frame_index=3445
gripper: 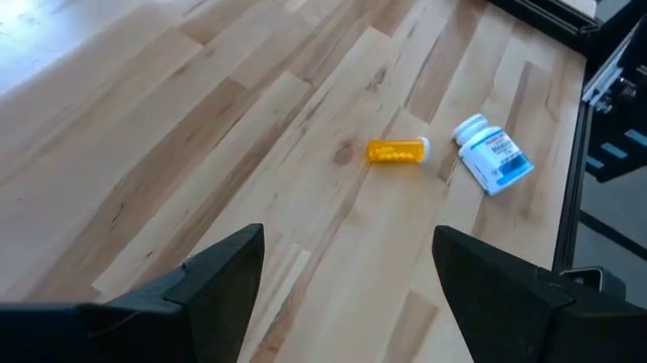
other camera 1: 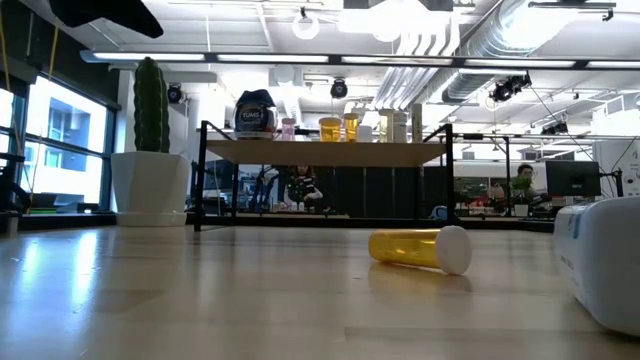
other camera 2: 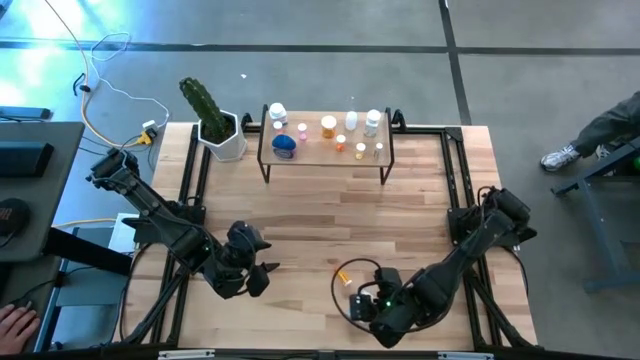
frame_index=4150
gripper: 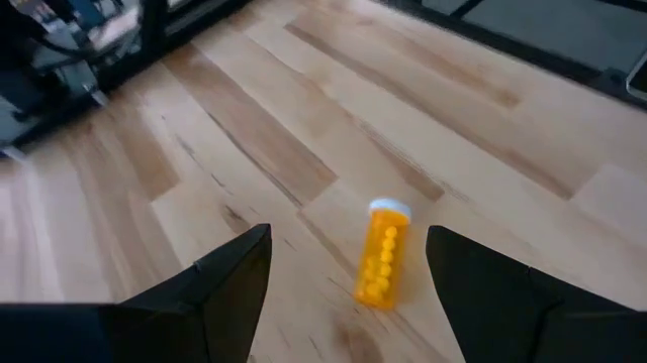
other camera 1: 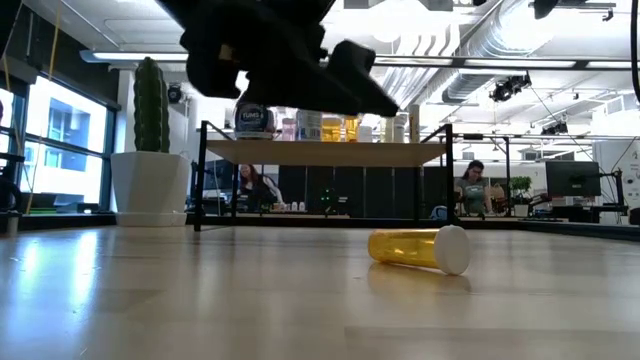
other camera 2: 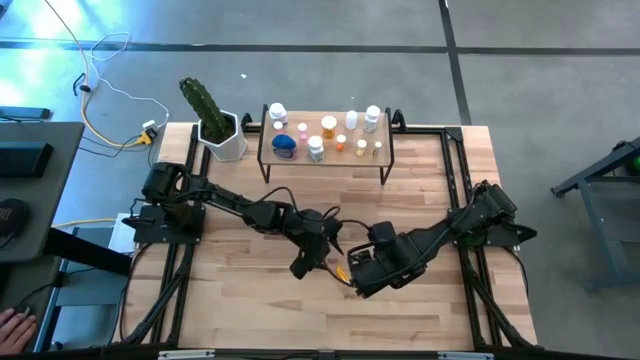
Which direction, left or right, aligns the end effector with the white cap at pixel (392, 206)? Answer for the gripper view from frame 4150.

right

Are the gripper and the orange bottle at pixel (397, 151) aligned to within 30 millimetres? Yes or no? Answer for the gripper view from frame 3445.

no

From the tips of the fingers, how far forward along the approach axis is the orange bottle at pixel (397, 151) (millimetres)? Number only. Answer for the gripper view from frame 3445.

238

